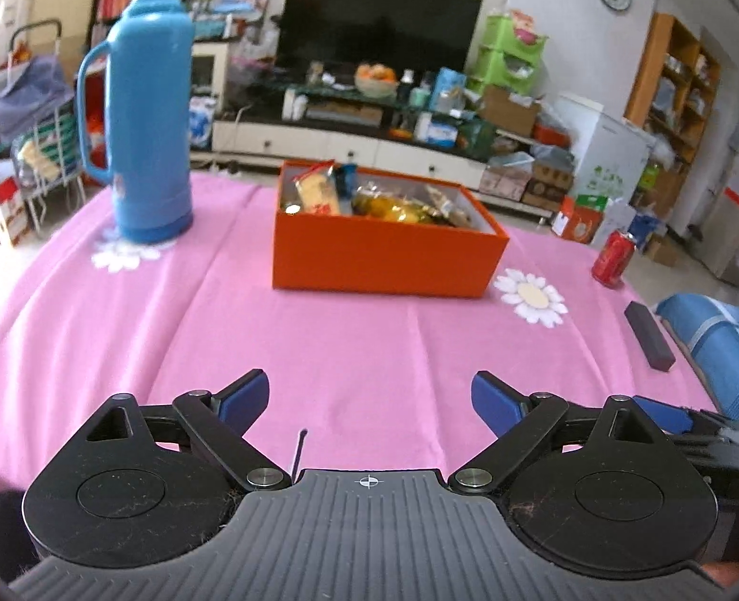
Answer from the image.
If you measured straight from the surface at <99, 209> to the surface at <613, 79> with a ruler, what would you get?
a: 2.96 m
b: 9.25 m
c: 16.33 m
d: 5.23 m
a
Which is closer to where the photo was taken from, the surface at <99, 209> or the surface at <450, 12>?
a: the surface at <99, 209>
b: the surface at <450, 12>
a
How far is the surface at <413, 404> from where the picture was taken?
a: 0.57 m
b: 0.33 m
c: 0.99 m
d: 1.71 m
b
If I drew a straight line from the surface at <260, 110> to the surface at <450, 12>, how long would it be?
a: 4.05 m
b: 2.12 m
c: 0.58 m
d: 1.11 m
d
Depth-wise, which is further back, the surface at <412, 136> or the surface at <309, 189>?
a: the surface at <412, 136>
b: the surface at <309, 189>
a
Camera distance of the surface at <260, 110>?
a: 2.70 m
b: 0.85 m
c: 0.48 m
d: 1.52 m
d
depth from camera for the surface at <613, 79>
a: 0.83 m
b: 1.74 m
b
